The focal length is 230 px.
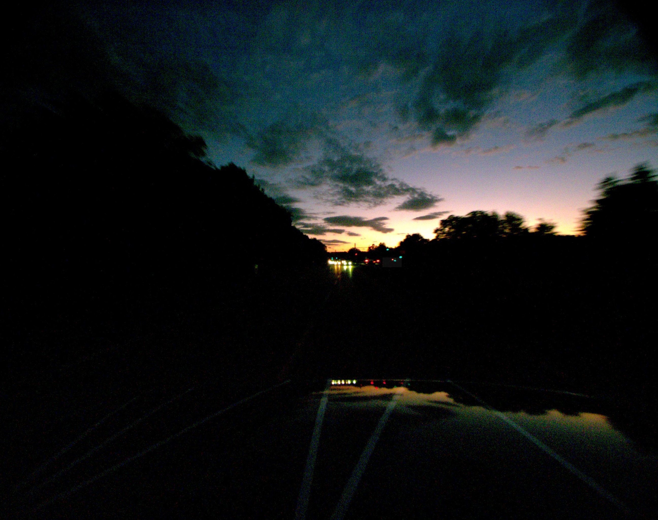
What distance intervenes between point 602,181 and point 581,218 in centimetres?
936

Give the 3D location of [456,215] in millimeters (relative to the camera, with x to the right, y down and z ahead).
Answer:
(31192, -11688, 57325)

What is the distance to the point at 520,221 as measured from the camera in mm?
46271

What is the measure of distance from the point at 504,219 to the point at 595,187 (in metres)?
25.0

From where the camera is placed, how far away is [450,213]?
60043mm

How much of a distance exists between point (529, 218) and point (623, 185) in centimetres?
2274

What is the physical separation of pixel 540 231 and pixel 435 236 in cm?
2080

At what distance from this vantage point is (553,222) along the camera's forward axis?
41.5m

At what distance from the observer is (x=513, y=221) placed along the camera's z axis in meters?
47.1

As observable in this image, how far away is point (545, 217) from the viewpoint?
137 ft

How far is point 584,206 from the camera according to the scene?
29171mm

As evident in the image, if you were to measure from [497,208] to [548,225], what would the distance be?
12129mm

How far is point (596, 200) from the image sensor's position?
25860mm

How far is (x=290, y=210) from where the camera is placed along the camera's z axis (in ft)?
207

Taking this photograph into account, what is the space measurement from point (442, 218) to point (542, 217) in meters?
20.4

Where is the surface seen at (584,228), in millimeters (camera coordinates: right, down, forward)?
(34766, -4689, 31583)

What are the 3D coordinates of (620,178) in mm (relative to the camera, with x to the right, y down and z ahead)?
(31191, -9041, 24854)

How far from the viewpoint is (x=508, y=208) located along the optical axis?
48677 mm
